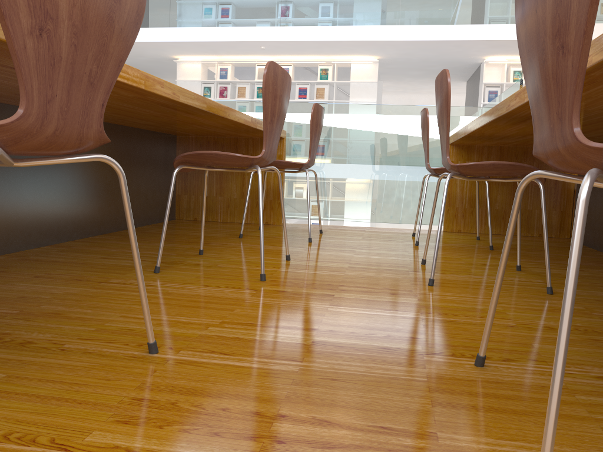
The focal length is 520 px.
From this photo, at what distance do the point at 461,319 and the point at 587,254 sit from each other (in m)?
1.61

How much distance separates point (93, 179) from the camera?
2.50 metres

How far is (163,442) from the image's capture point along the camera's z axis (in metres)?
0.66

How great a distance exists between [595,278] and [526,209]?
1.41 metres

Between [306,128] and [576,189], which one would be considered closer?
[576,189]

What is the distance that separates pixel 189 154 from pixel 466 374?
3.65ft

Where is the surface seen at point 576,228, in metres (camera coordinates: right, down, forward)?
(0.31, 0.00, 0.59)

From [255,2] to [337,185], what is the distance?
18.9 feet

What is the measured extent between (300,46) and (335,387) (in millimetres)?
8115

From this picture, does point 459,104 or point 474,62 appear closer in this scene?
point 474,62

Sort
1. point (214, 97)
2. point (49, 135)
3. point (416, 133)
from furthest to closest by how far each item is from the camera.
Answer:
point (214, 97) → point (416, 133) → point (49, 135)

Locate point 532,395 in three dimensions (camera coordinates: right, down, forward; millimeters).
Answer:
(376, 277, 850)

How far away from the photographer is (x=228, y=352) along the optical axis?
1000 millimetres

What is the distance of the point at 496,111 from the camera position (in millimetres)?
1804

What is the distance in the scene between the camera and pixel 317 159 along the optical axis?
344 centimetres

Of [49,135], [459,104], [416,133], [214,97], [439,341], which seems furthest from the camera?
[459,104]

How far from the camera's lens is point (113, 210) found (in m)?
2.70

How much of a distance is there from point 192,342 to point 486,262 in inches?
60.0

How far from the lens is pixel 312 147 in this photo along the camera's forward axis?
8.85ft

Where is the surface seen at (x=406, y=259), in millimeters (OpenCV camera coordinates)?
(436, 141, 2179)

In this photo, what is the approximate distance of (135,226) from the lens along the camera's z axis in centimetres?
295

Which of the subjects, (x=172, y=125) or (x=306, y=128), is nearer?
(x=172, y=125)

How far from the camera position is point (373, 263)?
2061mm
